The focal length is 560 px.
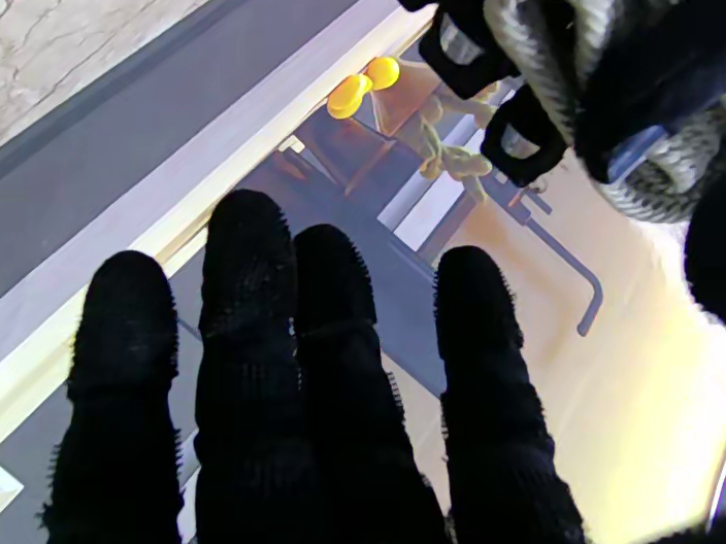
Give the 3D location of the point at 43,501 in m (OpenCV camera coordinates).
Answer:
(-0.197, 0.141, 0.354)

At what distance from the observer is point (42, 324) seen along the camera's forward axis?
0.38m

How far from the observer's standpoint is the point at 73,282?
1.296 feet

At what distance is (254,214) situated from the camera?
0.11m

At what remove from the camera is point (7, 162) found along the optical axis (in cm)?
40.6

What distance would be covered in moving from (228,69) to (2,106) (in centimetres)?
18.3

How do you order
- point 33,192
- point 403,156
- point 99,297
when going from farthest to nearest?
point 403,156, point 33,192, point 99,297

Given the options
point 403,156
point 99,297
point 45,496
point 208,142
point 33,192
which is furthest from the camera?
point 403,156

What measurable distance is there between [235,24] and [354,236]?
22.7 cm

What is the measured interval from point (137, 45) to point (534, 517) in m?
0.47

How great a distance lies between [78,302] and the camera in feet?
1.28

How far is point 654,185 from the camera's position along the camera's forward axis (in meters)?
0.13

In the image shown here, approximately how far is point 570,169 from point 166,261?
405 millimetres

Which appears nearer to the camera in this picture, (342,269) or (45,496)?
(342,269)

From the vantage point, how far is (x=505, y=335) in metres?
0.12

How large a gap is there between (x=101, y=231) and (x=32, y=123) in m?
0.10

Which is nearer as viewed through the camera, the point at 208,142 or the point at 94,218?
the point at 94,218

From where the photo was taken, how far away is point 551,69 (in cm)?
11.0

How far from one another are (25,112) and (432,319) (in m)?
0.34

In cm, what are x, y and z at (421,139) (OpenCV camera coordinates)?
(5.5, -12.5, 52.2)

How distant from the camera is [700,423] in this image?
54.0 cm

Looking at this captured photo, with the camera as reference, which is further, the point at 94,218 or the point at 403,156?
the point at 403,156

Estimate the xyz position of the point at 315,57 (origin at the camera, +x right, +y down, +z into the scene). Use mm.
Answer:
(-45, -201, 514)
